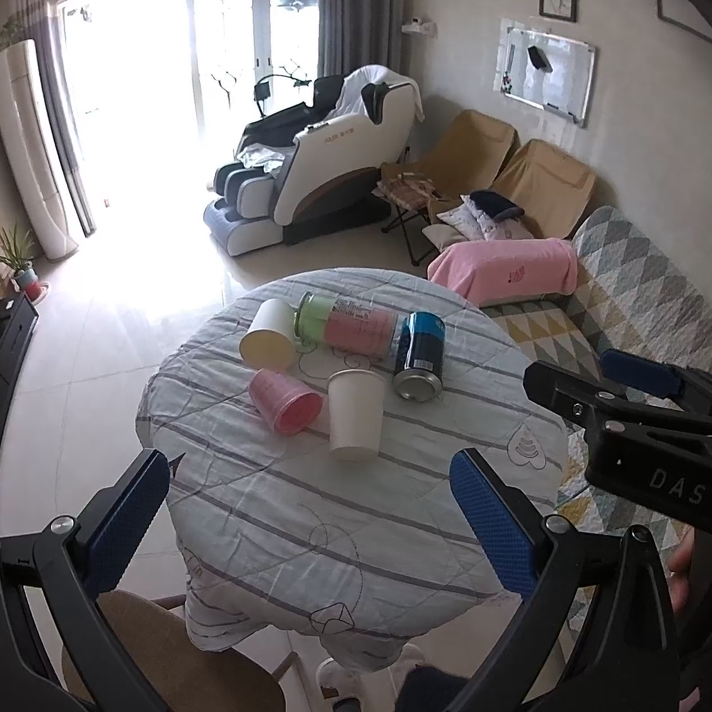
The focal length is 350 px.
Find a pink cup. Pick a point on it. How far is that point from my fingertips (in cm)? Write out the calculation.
Where the fingertips would meet: pixel (306, 443), depth ~ 13.1 cm
Pink cup: pixel (285, 402), depth ~ 35.7 cm
Ahead = object depth - fingertip depth = 35.7 - 13.1 = 22.6 cm
Right of the fingertips ~ -2.3 cm
Down from the fingertips ~ 1.7 cm
Distance = sqrt(ahead**2 + right**2 + down**2) = sqrt(22.6**2 + (-2.3)**2 + 1.7**2) = 22.8 cm
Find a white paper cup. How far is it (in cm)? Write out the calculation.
Location: (357, 391)
Edges: (329, 415), (382, 415)
Size in pixels = 382 - 329 = 53 px
Physical size ~ 5.8 cm
Distance = focal length * physical size / size in pixels = 350 * 5.8 / 53 = 38.3 cm
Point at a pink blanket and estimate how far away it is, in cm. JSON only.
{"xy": [484, 273], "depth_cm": 91.9}
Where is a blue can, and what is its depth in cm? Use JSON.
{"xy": [422, 339], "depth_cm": 42.2}
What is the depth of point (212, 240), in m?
2.035
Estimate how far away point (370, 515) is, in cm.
33.2
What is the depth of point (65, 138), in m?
1.637
